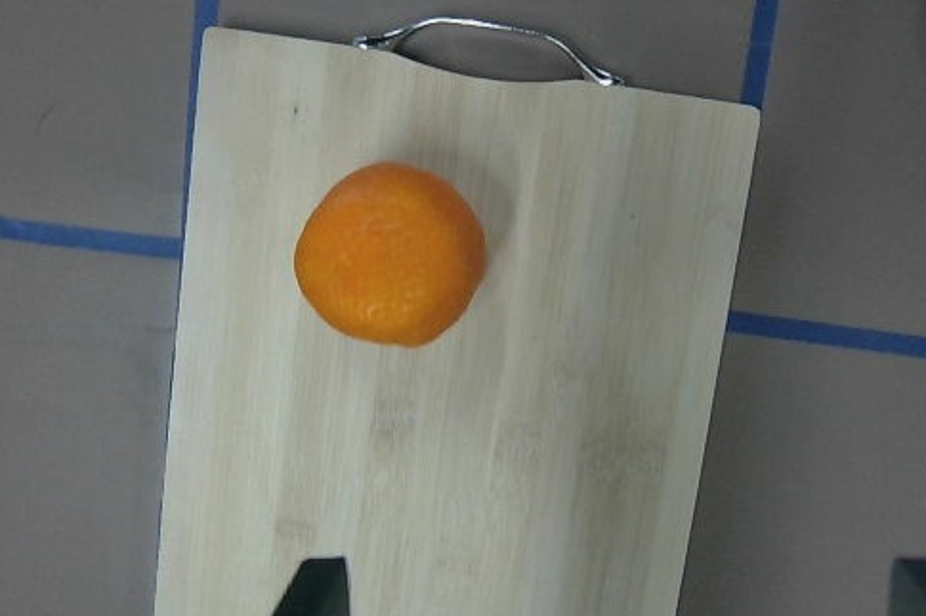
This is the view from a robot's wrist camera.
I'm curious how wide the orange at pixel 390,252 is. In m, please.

roughly 0.067 m

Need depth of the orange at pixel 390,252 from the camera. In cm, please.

32.1 cm or so.

